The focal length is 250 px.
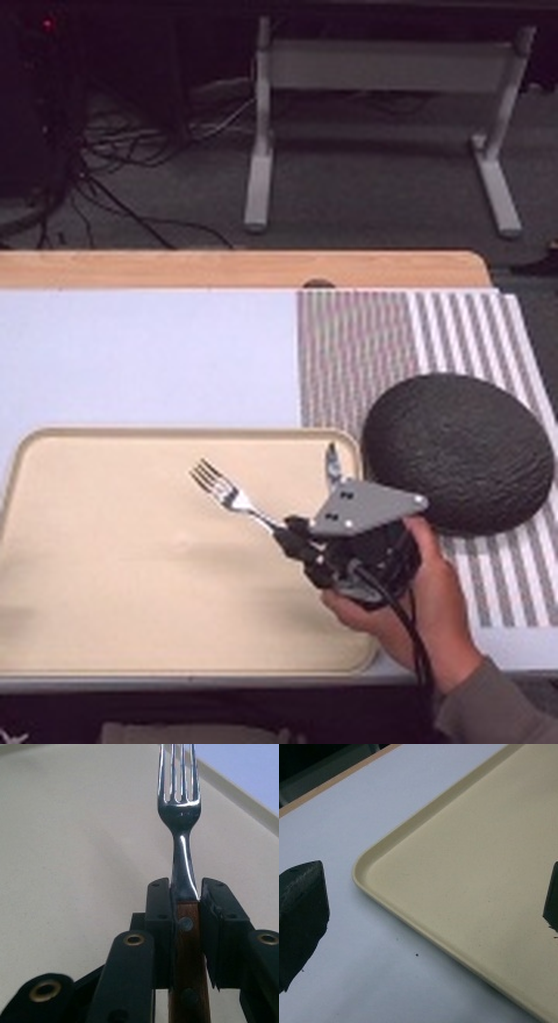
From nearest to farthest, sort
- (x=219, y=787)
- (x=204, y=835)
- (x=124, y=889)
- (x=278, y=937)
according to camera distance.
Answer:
(x=278, y=937) < (x=124, y=889) < (x=204, y=835) < (x=219, y=787)

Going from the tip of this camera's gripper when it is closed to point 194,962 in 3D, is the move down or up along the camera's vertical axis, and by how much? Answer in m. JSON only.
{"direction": "down", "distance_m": 0.020}

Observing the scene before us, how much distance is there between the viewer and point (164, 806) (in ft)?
0.403

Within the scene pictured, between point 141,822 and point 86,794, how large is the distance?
0.067 meters

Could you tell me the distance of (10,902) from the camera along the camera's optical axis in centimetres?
18.8

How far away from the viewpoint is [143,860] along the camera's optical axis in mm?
207

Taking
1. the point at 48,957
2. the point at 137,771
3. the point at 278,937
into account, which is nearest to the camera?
the point at 278,937

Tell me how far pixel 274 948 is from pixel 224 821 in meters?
0.190

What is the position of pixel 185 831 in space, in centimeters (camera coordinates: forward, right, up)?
(11.9, 2.2, 2.5)

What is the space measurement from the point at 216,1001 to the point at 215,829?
0.480 ft

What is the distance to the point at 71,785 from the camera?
26.6 centimetres

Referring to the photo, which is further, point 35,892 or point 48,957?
point 35,892

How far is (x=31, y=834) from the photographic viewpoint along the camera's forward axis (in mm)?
227

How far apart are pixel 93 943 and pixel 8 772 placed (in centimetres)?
21.9

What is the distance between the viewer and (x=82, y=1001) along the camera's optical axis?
0.210ft

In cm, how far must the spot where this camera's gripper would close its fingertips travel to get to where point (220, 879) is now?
9.5

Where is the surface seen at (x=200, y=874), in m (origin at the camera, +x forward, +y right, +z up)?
(0.197, 0.049, 0.007)

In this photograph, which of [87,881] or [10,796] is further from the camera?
[10,796]

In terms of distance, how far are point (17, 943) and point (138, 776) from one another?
20.0 centimetres

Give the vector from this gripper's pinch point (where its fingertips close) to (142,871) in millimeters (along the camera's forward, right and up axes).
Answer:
(90, -17, 16)

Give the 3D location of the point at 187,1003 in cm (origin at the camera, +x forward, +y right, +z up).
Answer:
(7.8, 1.5, -3.8)

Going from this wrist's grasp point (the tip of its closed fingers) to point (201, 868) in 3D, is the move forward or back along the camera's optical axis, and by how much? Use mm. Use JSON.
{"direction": "forward", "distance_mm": 90}

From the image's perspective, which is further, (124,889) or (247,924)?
(124,889)

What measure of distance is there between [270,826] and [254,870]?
5.5 cm

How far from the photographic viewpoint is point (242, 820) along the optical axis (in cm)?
23.1

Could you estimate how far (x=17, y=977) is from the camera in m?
0.158

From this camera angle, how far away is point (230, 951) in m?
0.074
